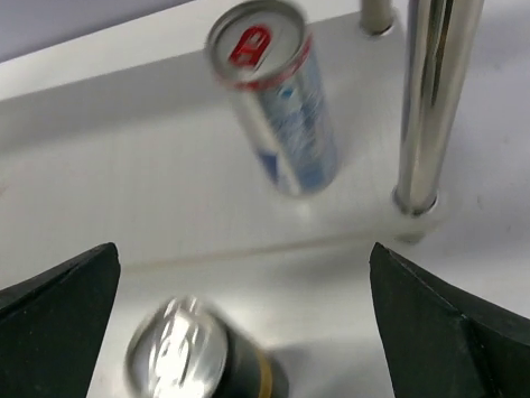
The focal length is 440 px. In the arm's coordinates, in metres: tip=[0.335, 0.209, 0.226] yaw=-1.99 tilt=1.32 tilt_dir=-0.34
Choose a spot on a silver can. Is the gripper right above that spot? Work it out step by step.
Silver can: pixel (260, 45)
Spot straight below the gripper: (334, 339)
Error right in the image ≈ 0.001 m
Error up in the image ≈ 0.111 m
Image right, in the arm's axes = (cos(yaw), sin(yaw)) = (cos(-1.99), sin(-1.99)) = (-0.407, -0.913)
Image up, in the arm's axes = (-sin(yaw), cos(yaw)) = (0.913, -0.407)
Move = error right × image right + error up × image up = 0.001 × (-0.407, -0.913) + 0.111 × (0.913, -0.407) = (0.101, -0.046) m
New position = tip + move = (0.335, 0.209) + (0.101, -0.046) = (0.436, 0.163) m
Distance to move = √(0.101² + (-0.046)²) = 0.111 m
Lined up (within 0.02 m)? 0.111 ≥ 0.02, so no
